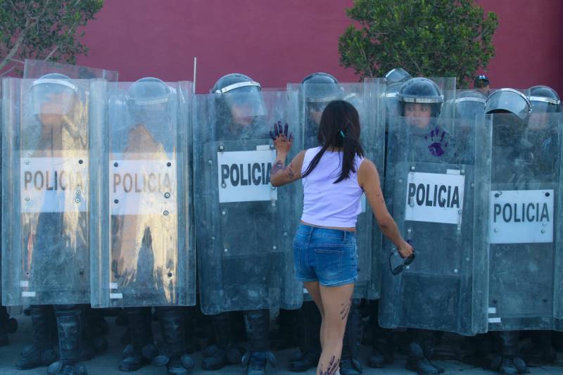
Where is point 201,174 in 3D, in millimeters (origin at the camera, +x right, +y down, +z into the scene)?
(-534, -89, 4543)

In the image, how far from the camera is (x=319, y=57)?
32.8 feet

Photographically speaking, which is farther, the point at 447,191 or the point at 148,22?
the point at 148,22

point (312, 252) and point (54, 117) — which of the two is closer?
point (312, 252)

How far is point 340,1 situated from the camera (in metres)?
9.98

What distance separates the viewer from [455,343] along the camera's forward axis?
18.1 feet

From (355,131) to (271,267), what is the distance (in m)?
1.27

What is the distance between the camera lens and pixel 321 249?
3764 mm

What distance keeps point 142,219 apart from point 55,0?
176 inches

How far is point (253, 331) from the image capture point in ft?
15.3

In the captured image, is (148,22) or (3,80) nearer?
(3,80)

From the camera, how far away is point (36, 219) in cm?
448

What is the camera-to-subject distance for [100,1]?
8.15 metres

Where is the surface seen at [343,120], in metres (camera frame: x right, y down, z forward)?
(0.35, -0.38, 3.83)

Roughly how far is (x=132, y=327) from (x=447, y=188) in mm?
2389

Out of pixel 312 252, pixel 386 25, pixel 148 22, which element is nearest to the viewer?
pixel 312 252

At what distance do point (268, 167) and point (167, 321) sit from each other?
1.24 meters

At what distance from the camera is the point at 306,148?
4641mm

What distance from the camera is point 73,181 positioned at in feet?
14.7

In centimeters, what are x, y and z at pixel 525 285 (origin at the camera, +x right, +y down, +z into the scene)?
(168, 67, 468)

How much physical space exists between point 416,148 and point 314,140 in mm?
695

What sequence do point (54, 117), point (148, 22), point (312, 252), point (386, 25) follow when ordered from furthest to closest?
1. point (148, 22)
2. point (386, 25)
3. point (54, 117)
4. point (312, 252)

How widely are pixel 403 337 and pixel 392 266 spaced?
797 mm
